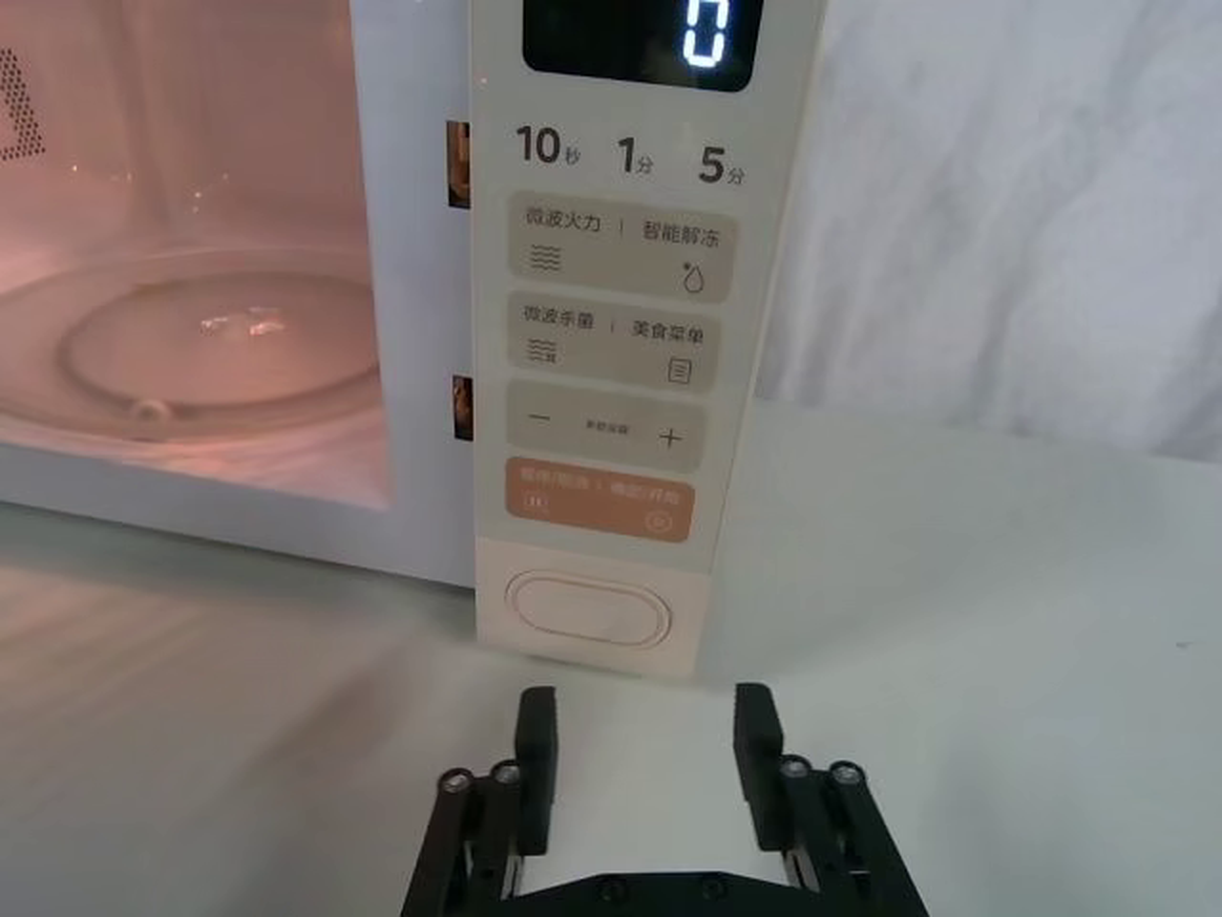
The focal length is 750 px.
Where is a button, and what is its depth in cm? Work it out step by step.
Location: (558, 602)
Edges: (506, 593), (669, 624)
Size in pixels = √((669 − 506)² + (624 − 593)²) = 166 px
True size ≈ 5.8 cm
Depth = focal length × true size ÷ size in pixels = 750 × 5.8 ÷ 166 = 26.2 cm
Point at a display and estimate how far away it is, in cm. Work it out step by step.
Location: (669, 42)
Edges: (524, 45), (755, 45)
Size in pixels = 755 − 524 = 231 px
True size ≈ 5.3 cm
Depth = focal length × true size ÷ size in pixels = 750 × 5.3 ÷ 231 = 17.2 cm
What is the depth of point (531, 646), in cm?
27.8
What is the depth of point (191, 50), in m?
0.495
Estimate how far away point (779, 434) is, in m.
0.476
